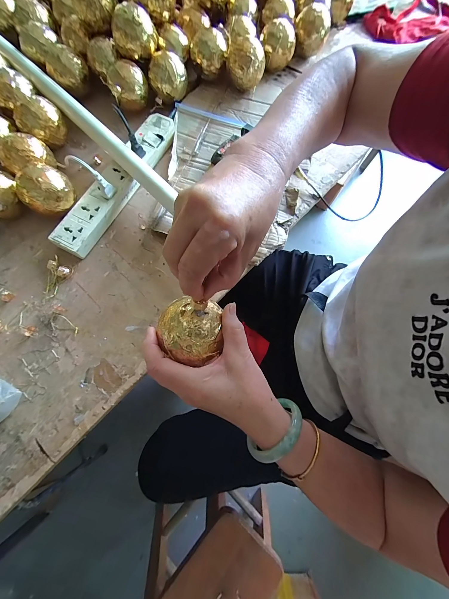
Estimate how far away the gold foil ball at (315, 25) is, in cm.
51.4
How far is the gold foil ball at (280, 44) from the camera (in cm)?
50.8
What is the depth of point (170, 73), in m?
0.436
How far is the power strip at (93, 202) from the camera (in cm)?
42.5
